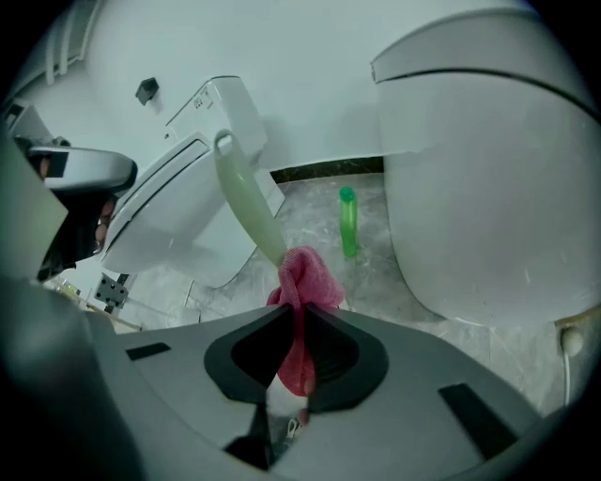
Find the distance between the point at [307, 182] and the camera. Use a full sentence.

The point at [307, 182] sits 31.2 inches from the camera.

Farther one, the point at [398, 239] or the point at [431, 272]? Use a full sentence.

Between the point at [398, 239] and the point at [431, 272], the greater distance from the camera belongs to the point at [398, 239].

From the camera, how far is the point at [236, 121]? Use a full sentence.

Seen from the camera, the point at [236, 121] lies at a depth of 14.1 inches.

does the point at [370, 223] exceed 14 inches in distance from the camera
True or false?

true

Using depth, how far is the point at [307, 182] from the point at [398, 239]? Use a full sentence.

Measured in 3D, the distance from the point at [307, 182] to the point at [398, 239] is 23.4 inches.

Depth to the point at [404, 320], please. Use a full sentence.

The point at [404, 320] has a depth from the camera of 10.9 inches.

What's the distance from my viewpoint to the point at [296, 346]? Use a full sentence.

The distance between the lens and the point at [296, 346] is 4.0 inches.

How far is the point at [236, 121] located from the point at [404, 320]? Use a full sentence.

Taking depth into account, the point at [236, 121] and the point at [404, 320] are 29.4 inches apart.

